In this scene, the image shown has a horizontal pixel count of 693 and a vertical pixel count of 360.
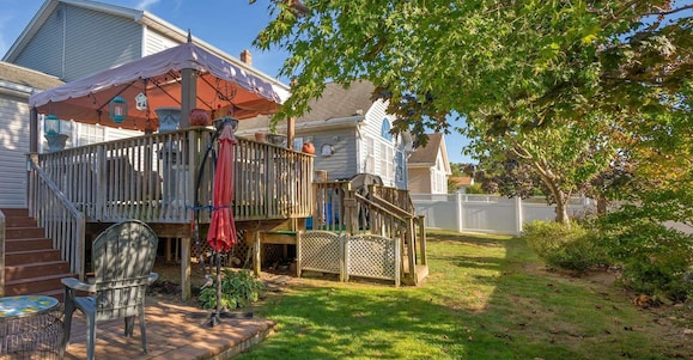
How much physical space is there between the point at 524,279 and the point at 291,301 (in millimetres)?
5238

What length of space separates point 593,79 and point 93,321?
5.54 m

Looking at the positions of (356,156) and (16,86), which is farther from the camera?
(356,156)

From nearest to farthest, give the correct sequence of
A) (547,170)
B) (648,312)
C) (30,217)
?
(648,312)
(30,217)
(547,170)

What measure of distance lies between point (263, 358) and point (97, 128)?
979 centimetres

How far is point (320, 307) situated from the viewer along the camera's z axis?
5.79m

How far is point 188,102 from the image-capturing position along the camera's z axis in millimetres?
5566

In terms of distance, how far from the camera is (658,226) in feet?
14.0

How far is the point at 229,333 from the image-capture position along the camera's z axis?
14.5 feet

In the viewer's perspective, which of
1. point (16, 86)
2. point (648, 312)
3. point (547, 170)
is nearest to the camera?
point (648, 312)

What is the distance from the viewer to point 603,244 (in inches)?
185

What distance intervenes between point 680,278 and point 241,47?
1645 cm

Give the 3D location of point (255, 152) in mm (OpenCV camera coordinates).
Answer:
(-1576, -476, 6506)

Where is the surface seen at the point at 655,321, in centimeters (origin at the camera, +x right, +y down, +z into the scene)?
(449, 205, 552)

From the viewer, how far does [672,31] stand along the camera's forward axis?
423cm

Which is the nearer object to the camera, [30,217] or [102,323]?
[102,323]

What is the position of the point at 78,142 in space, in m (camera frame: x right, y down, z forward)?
(-7.39, -1.02, 10.34)

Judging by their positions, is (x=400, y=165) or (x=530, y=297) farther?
(x=400, y=165)

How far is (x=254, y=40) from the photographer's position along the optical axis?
5.10 meters

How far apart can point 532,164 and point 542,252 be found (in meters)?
5.12

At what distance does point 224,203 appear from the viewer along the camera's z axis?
16.1ft

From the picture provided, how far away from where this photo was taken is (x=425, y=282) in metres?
7.61

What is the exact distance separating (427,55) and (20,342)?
209 inches
